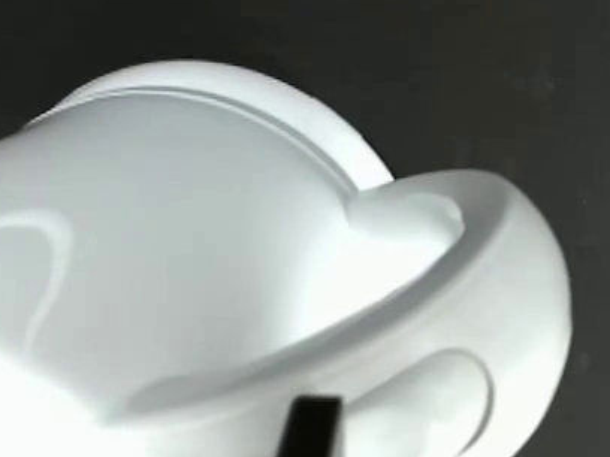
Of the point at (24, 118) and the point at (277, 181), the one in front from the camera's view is the point at (277, 181).
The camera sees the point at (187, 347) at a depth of one hundred ninety-six millimetres.
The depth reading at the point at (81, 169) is two hundred forty-nine millimetres.
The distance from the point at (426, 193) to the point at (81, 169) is seventy-seven millimetres.
